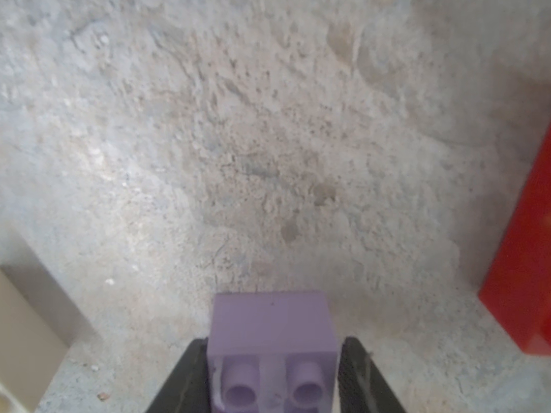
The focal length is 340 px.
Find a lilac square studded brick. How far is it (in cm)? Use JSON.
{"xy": [272, 341], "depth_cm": 8.4}
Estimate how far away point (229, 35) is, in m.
0.07
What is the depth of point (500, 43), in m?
0.08
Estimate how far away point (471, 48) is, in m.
0.08
